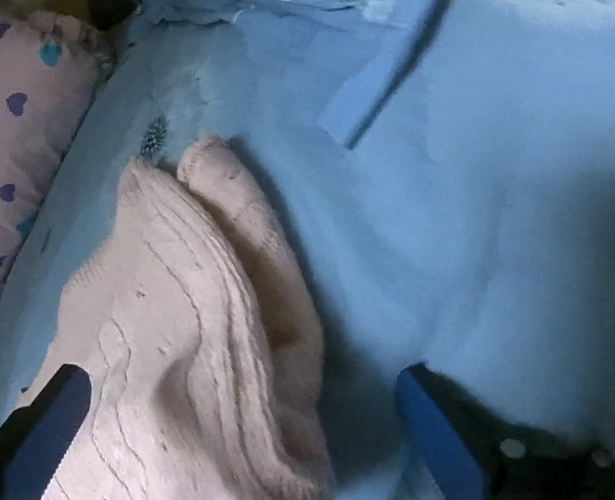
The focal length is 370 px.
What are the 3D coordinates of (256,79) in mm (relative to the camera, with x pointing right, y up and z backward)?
(-28, 105, -208)

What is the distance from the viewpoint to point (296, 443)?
94mm

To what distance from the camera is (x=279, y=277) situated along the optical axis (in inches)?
5.46

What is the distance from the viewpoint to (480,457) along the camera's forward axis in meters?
0.064

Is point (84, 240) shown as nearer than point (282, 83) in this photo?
No

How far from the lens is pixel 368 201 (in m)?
0.133

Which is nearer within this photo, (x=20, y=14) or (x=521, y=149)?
(x=521, y=149)

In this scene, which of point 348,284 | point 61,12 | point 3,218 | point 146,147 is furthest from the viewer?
point 61,12

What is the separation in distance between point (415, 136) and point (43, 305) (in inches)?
17.19

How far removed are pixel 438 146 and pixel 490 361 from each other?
0.235 ft

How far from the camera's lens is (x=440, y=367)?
0.097 m

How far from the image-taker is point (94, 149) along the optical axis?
1.391 feet

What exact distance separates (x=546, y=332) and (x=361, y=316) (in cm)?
6.0

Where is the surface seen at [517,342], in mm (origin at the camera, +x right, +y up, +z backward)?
(57, -23, -85)

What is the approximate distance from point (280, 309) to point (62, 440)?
0.279 ft

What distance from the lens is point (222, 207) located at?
0.540 feet

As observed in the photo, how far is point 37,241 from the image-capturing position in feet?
1.772

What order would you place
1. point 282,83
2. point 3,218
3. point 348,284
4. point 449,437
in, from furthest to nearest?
point 3,218 → point 282,83 → point 348,284 → point 449,437

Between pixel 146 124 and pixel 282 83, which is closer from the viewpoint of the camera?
pixel 282 83

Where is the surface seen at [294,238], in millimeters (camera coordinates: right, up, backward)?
(-5, 5, -150)

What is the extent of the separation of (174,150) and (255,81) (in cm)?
8.2

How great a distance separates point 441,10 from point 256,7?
0.137 meters

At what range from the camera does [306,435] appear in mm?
96
